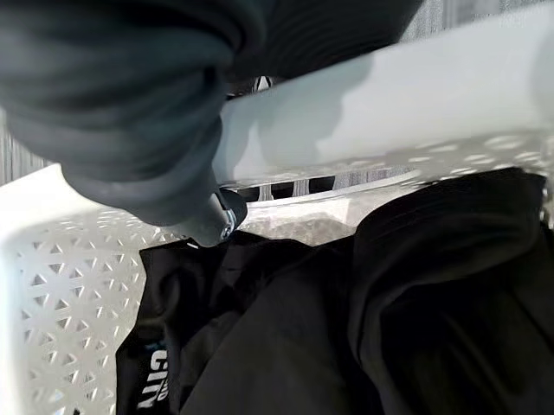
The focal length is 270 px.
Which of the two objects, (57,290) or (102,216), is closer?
(102,216)

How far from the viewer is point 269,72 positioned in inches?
2.52

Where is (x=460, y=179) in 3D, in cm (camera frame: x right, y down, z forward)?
(6.8, -1.4, 9.6)

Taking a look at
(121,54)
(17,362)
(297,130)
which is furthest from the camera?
(17,362)

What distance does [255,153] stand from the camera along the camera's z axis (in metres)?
0.066

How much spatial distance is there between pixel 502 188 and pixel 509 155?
0.077ft

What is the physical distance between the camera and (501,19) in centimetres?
4.4

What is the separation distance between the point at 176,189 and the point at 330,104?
0.038 m

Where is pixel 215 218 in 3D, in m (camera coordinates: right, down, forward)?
(-0.015, -0.001, 0.083)

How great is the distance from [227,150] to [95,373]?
0.228 m

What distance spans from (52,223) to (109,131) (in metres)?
0.106

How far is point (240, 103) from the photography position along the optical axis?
0.065m

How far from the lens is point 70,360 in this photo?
0.170 meters

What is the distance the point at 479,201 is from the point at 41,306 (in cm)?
22.1

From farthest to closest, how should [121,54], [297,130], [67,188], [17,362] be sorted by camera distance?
[17,362] → [67,188] → [297,130] → [121,54]

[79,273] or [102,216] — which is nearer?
[102,216]

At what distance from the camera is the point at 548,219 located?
0.346 feet

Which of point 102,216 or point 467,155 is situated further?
point 102,216

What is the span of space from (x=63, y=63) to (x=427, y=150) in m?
0.072

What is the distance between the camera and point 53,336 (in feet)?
0.534

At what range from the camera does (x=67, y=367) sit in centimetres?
17.9

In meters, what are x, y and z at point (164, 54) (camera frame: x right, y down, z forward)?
(-0.015, -0.024, 0.040)

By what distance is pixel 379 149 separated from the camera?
0.061 meters
